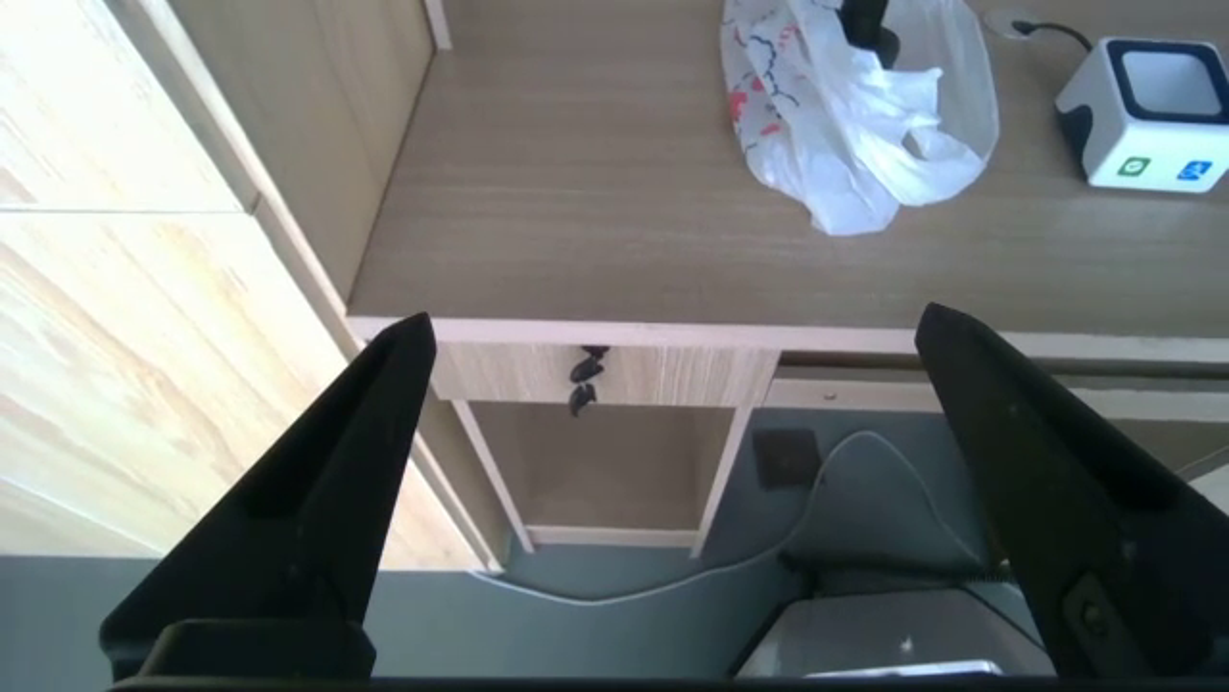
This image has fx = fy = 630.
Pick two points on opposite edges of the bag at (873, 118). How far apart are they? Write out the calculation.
Physical size ≈ 20.4 cm
Endpoints: (732, 118), (997, 118)
Size in pixels = 997 - 732 = 265 px
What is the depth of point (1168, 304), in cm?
44.5
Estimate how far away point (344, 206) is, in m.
0.43
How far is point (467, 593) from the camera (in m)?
1.00
